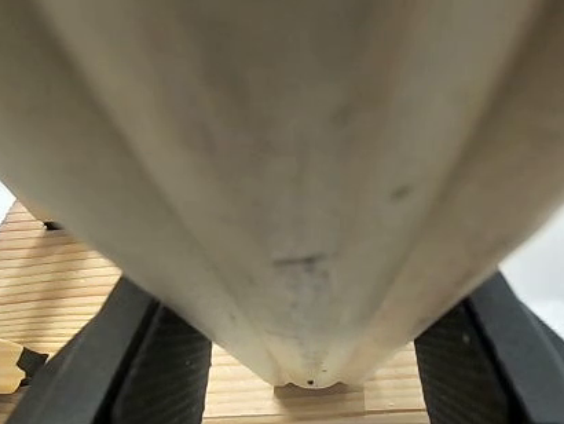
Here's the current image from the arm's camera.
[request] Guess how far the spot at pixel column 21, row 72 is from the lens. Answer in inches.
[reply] 1.3 in.
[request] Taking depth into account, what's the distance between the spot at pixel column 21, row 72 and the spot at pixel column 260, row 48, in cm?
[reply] 1.9 cm.
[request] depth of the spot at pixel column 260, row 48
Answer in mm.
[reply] 30 mm.
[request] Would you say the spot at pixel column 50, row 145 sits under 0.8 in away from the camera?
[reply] No.
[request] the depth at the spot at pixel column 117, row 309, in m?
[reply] 0.066 m.
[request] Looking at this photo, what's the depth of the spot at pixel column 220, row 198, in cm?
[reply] 4.7 cm.
